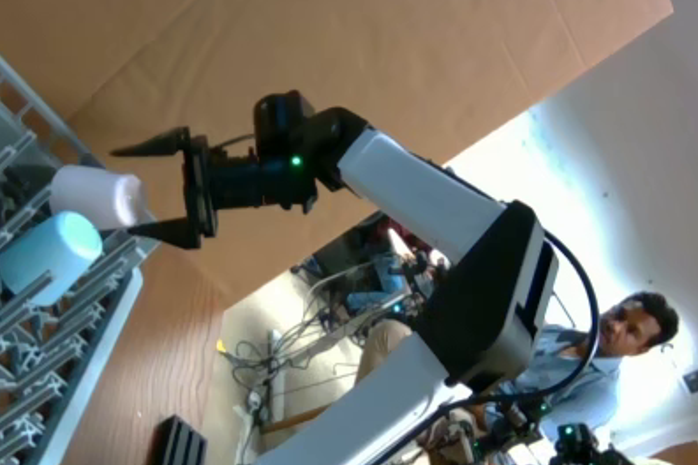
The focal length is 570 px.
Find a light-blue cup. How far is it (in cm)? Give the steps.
Pixel: (57, 247)
Opposite edges: (14, 291), (86, 219)
Size in pixels = √((86 - 14)² + (291 - 219)²) = 102 px
Actual size ≈ 10.1 cm
Distance = focal length × actual size / size in pixels = 570 × 10.1 / 102 = 56.4 cm
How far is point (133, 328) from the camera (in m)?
0.753
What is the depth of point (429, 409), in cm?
47.7
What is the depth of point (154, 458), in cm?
65.7
